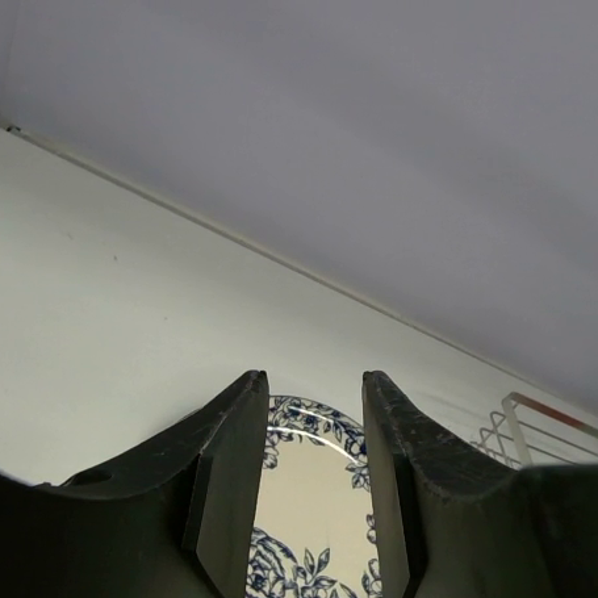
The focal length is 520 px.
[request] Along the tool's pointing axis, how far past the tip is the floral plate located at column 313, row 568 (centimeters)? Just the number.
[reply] 2.0
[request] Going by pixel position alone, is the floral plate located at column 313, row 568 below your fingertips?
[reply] yes
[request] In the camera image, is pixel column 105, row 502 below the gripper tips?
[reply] yes
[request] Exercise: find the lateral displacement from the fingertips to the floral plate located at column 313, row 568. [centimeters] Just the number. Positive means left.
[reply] +1.0
